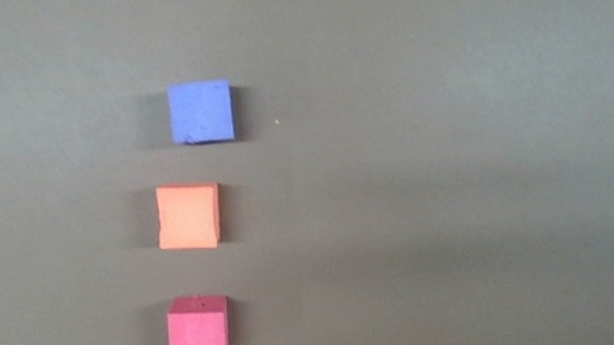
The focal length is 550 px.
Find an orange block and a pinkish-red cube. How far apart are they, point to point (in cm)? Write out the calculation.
Orange block: pixel (188, 207), depth ≈ 55.8 cm
Pinkish-red cube: pixel (197, 318), depth ≈ 57.1 cm
Difference across the image ≈ 11.7 cm
Depth difference = 57.1 - 55.8 = 1.3 cm
Straight-line distance = √(difference across the image² + depth difference²) = √(11.7² + 1.3²) = 11.8 cm
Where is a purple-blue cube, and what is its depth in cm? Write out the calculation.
Position in the image: (200, 104)
Edges: (171, 114), (232, 109)
Size in the image = √((232 - 171)² + (114 - 109)²) = 61 px
True size ≈ 6.1 cm
Distance from the camera = focal length · true size / size in the image = 550 · 6.1 / 61 = 55.0 cm
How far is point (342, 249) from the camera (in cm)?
62.4
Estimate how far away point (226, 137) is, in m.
0.552
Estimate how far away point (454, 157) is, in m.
0.612
